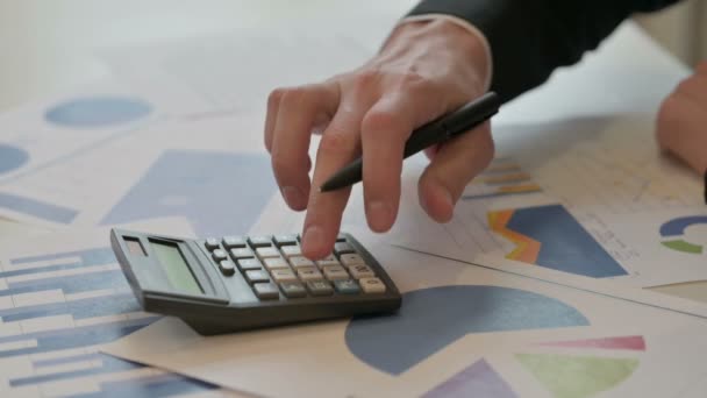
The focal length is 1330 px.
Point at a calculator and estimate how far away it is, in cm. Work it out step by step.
Position in the image: (250, 279)
Opposite edges: (122, 270), (397, 289)
Size in the image = √((397 − 122)² + (289 − 270)²) = 276 px
Real size ≈ 13.4 cm
Distance = focal length × real size / size in the image = 1330 × 13.4 / 276 = 64.6 cm
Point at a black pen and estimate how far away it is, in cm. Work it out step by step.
Position in the image: (427, 136)
Opposite edges: (320, 190), (499, 99)
Size in the image = √((499 − 320)² + (190 − 99)²) = 201 px
Real size ≈ 10.8 cm
Distance = focal length × real size / size in the image = 1330 × 10.8 / 201 = 71.5 cm
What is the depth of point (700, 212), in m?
0.766
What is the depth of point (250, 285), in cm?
64.3
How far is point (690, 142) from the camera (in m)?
0.817
